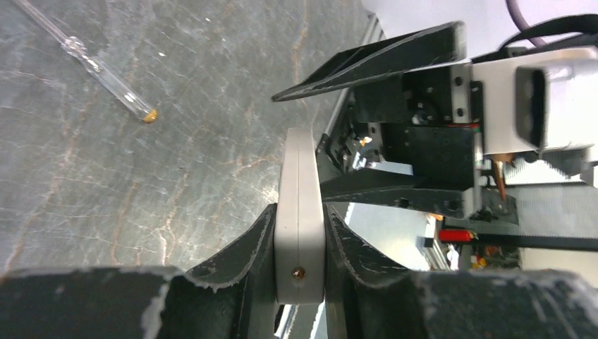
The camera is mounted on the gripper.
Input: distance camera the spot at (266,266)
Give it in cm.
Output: 8.9
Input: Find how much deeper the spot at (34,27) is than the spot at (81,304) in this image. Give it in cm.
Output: 16.6
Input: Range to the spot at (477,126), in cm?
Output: 19.1
